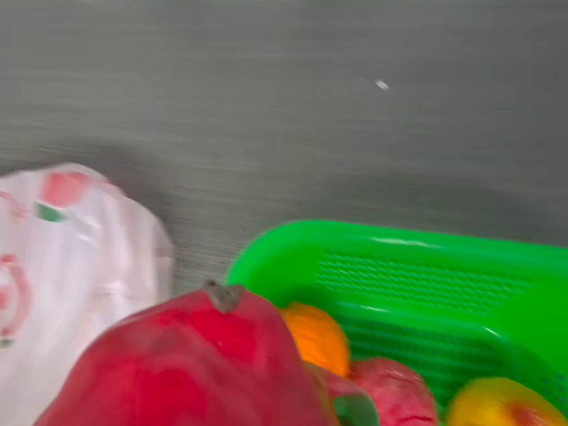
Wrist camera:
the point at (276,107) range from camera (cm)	43.5
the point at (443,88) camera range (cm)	44.1
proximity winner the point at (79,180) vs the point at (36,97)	point at (79,180)
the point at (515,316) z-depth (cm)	33.8
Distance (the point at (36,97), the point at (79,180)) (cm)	23.6
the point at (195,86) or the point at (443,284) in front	point at (443,284)
